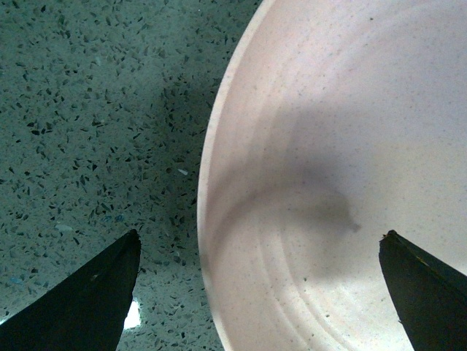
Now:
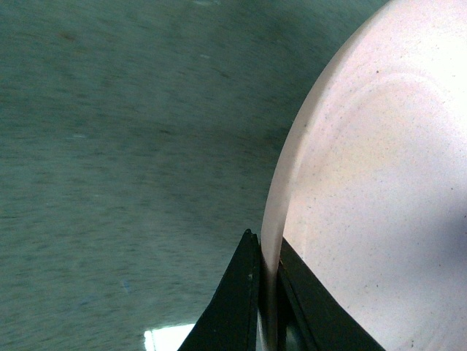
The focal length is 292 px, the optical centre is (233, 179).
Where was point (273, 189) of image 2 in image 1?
moved
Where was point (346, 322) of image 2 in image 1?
on the gripper
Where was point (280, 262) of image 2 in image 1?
on the gripper
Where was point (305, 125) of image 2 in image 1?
moved
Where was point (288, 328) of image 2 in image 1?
on the gripper
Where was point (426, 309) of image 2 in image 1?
out of view
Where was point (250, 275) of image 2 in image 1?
on the gripper
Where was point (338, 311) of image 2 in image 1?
on the gripper
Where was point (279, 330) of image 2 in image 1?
on the gripper
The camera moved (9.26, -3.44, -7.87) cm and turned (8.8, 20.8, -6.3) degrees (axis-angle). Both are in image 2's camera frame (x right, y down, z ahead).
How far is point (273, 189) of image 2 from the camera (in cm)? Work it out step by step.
In image 1: it moved, so can't triangulate
Estimated depth ≈ 8.6 cm
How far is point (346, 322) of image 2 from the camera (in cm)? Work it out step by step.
In image 1: it moves with the camera, so can't triangulate
Estimated depth ≈ 6.2 cm
